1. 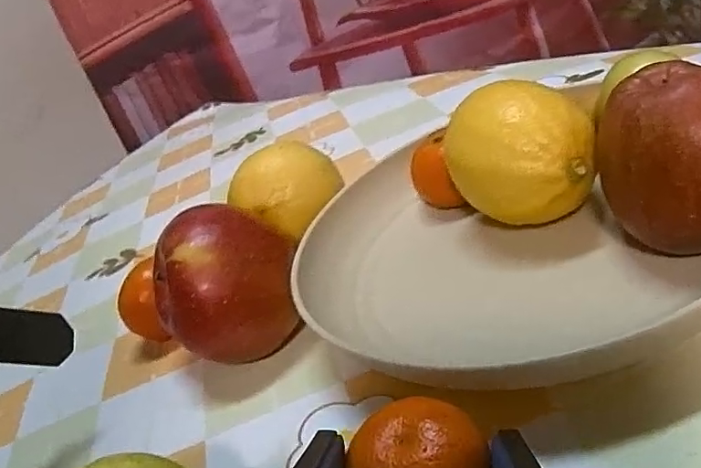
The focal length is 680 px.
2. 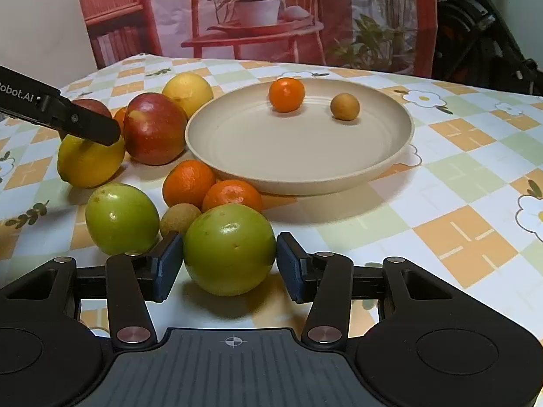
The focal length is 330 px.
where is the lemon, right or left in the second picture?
left

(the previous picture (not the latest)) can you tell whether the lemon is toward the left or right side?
right

